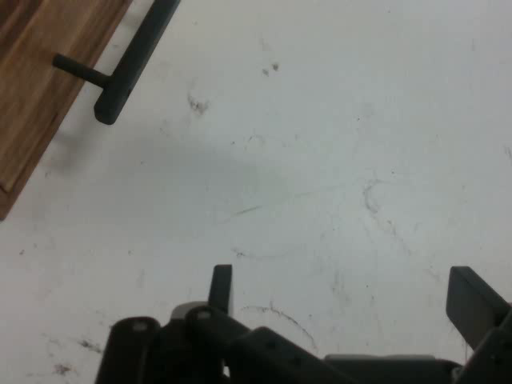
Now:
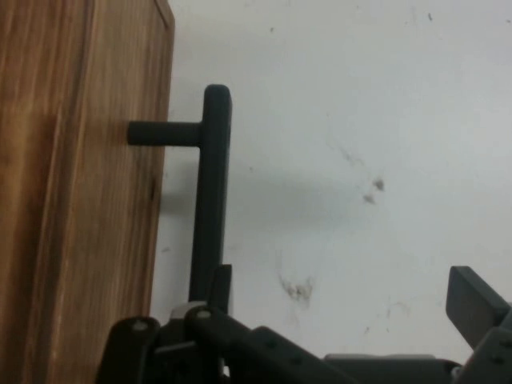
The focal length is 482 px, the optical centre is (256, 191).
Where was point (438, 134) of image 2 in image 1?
[322, 54]
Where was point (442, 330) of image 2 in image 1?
[280, 160]
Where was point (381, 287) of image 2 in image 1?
[252, 123]
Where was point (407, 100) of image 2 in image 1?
[312, 27]
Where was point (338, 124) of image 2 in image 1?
[264, 22]
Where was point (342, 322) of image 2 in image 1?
[219, 134]
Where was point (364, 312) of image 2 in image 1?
[235, 133]
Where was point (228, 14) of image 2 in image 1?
out of view
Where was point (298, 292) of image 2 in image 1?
[197, 106]
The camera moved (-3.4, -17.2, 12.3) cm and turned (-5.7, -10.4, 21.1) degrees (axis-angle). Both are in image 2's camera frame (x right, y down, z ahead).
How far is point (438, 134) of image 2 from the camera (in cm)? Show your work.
Same point in image 1: (322, 54)
Lens distortion: small
Without the rotation = (322, 54) rotated by (5.7, 10.4, -21.1) degrees = (349, -37)
Shift in y = -37 - 134 = -171 px
Pixels from centre = -37 - 191 = -228 px
Depth = (focal length × move down - pixels from centre × move ahead) / shift = (482 × (-17.2) - (-228) × 12.3) / (-171) = (-8290.4 - (-2804.4)) / (-171) = -5486 / (-171) = 32.1 cm
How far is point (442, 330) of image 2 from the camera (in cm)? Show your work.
Same point in image 1: (280, 160)
Lens distortion: small
Without the rotation = (280, 160) rotated by (5.7, 10.4, -21.1) degrees = (346, 88)
Shift in y = 88 - 330 = -242 px
Pixels from centre = 88 - 191 = -103 px
Depth = (focal length × move down - pixels from centre × move ahead) / shift = (482 × (-17.2) - (-103) × 12.3) / (-242) = (-8290.4 - (-1266.9)) / (-242) = -7023.5 / (-242) = 29.0 cm
